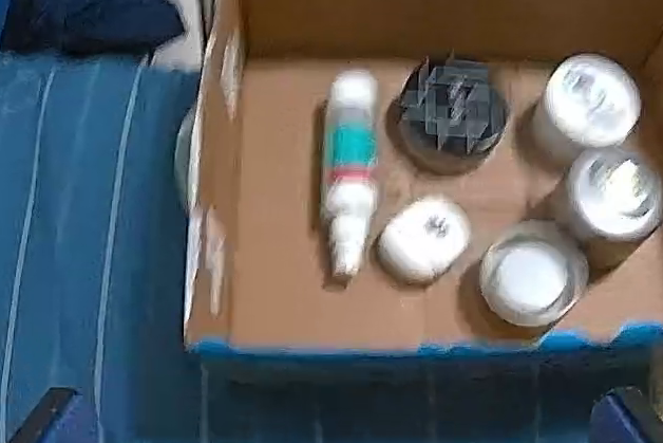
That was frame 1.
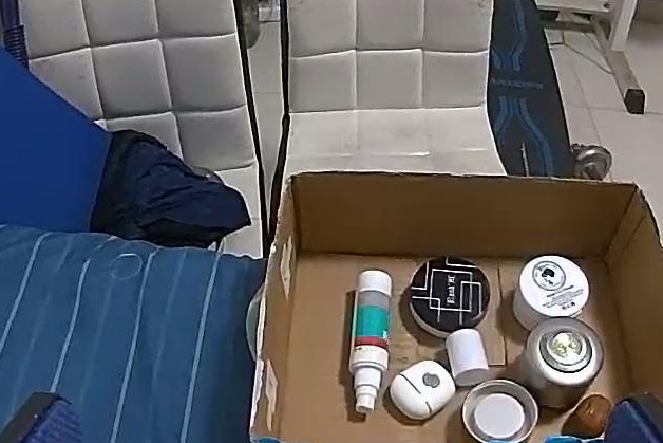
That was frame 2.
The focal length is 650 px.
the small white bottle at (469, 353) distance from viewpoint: 55.3 cm
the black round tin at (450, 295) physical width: 7.9 cm
